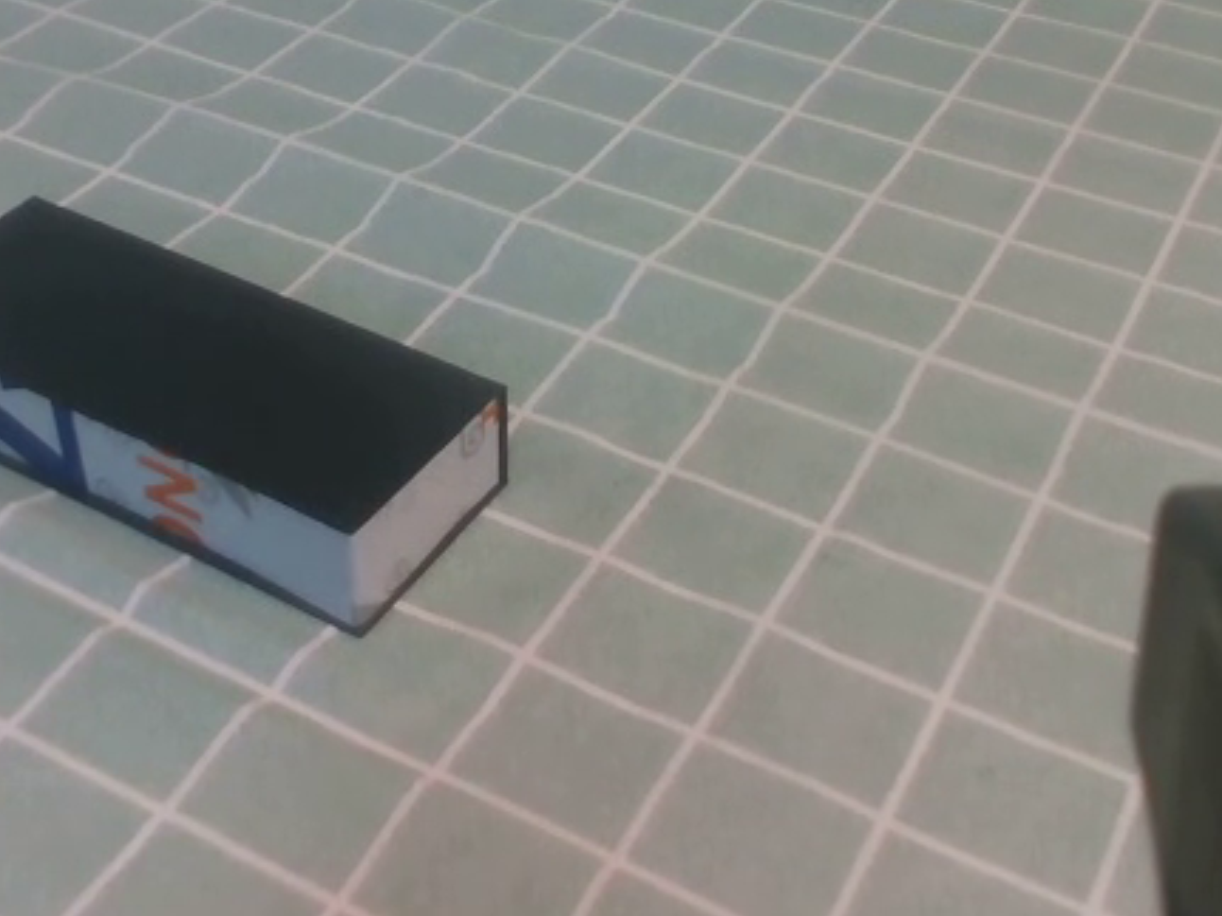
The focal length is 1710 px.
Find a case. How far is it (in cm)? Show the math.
Location: (202, 406)
Edge pixels: (123, 516), (237, 279)
Span in the image = sqrt((237 - 123)^2 + (516 - 279)^2) = 263 px
True span: about 7.5 cm
Distance from the camera = focal length * true span / span in the image = 1710 * 7.5 / 263 = 48.8 cm
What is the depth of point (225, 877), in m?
0.400
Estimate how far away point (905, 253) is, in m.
0.619
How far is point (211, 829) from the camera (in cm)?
41.1
